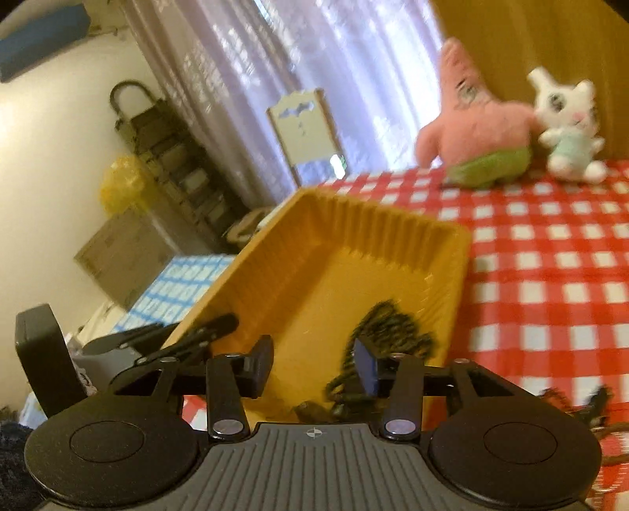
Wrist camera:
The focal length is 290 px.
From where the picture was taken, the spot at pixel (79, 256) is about forty-three inches away.
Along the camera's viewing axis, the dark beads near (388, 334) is ten inches out.
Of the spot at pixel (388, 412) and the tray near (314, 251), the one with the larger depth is the tray near (314, 251).
